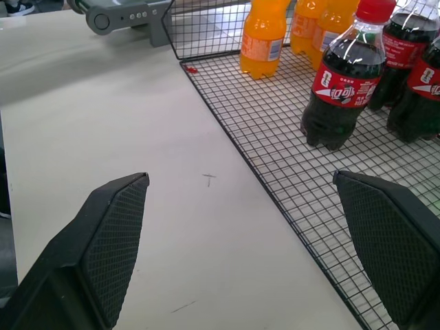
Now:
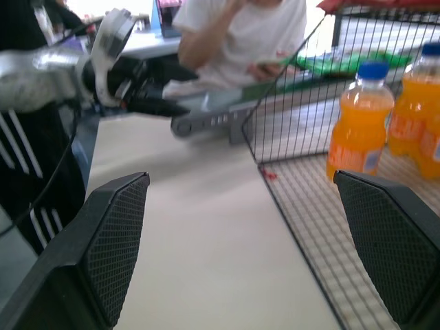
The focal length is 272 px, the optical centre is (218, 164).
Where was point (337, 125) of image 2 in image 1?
[248, 17]
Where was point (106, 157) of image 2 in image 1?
[12, 57]
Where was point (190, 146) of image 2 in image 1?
[109, 47]
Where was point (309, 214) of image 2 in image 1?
[226, 97]
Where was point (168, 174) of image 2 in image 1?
[91, 72]
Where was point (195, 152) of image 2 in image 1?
[116, 52]
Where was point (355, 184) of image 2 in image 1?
on the gripper
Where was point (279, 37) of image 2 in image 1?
out of view
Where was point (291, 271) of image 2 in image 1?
[213, 136]
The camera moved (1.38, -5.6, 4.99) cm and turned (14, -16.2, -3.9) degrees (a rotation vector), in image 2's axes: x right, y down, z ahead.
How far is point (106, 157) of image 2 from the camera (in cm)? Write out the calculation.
Match in image 1: (12, 57)
Lens distortion: too large to triangulate
Estimated depth ≈ 46.9 cm
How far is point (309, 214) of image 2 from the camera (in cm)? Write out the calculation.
Match in image 1: (226, 97)
Lens distortion: small
Without the rotation = (226, 97) rotated by (-14, 16.2, 3.9) degrees = (307, 167)
Parallax in y = 167 - 214 = -47 px
Pixels from centre = 167 - 164 = 3 px
Depth = (focal length * move down - pixels from centre * move ahead) / parallax = (272 * (-5.6) - 3 * 4.99) / (-47) = (-1523.2 - 14.97) / (-47) = -1538.17 / (-47) = 32.7 cm
